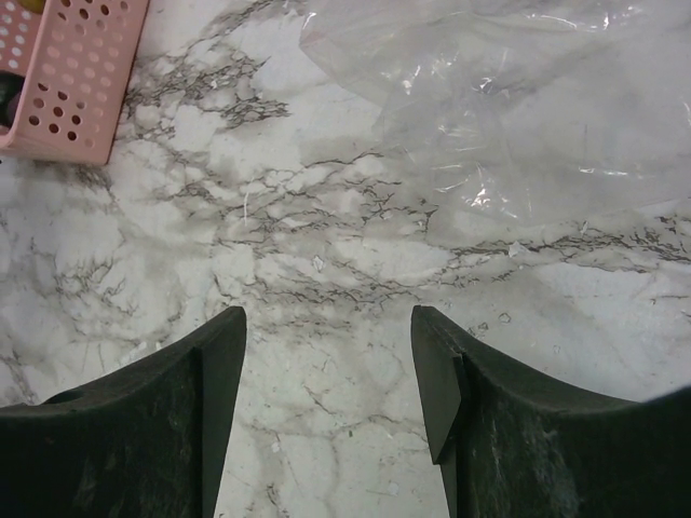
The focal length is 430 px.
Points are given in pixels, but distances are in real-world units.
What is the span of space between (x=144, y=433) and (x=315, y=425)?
0.21 metres

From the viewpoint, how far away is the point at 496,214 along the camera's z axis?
9.22 inches

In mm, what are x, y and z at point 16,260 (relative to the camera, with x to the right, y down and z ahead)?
(-363, 0, 461)

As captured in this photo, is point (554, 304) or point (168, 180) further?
point (168, 180)

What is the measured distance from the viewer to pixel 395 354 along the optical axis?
0.815ft

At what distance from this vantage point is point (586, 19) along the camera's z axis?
22.7cm

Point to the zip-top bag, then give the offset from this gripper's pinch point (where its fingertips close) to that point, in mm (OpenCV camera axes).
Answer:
[507,108], offset (98, -105, 90)

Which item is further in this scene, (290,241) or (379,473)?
(290,241)

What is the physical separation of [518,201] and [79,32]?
0.38 m

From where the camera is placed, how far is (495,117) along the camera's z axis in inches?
9.54

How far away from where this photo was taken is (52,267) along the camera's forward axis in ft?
1.40

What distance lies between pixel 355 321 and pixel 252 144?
0.16 m

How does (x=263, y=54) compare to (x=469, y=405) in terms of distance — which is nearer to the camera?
(x=469, y=405)

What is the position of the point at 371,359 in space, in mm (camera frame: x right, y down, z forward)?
(15, 59, 255)

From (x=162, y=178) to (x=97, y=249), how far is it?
0.327 feet

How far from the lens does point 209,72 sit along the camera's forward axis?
36.1cm

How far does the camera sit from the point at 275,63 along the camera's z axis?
1.073 feet

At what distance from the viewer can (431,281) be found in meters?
0.24
